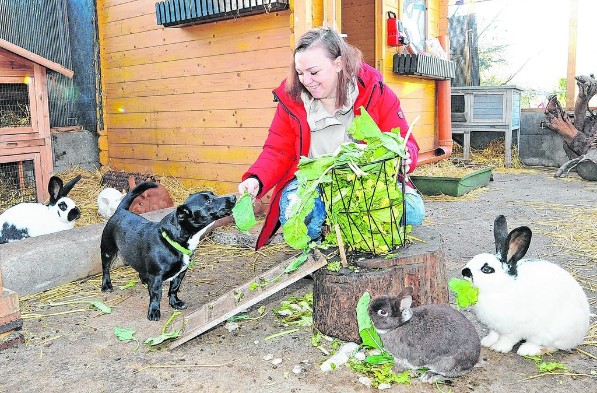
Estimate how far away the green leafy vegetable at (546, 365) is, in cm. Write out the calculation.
Edges: (524, 356), (569, 369)
Real size: about 20.7 cm
Apparent size = sqrt((569 - 524)^2 + (369 - 356)^2) = 47 px
Focal length: about 500 px
Distance from the camera = focal length * real size / apparent size = 500 * 20.7 / 47 = 220.2 cm
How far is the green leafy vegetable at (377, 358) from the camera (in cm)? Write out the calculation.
Edges: (364, 361), (391, 356)
Real size: about 12.4 cm
Apparent size = sqrt((391 - 364)^2 + (361 - 356)^2) = 27 px
Distance from the camera = focal length * real size / apparent size = 500 * 12.4 / 27 = 229.6 cm
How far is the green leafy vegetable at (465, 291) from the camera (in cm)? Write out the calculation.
Edges: (463, 279), (463, 308)
Real size: about 13.8 cm
Apparent size = 308 - 279 = 29 px
Distance from the camera = focal length * real size / apparent size = 500 * 13.8 / 29 = 237.9 cm
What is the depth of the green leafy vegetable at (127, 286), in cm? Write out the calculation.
Edges: (119, 288), (136, 282)
Real size: about 12.3 cm
Apparent size = sqrt((136 - 119)^2 + (288 - 282)^2) = 18 px
Distance from the camera = focal length * real size / apparent size = 500 * 12.3 / 18 = 341.7 cm
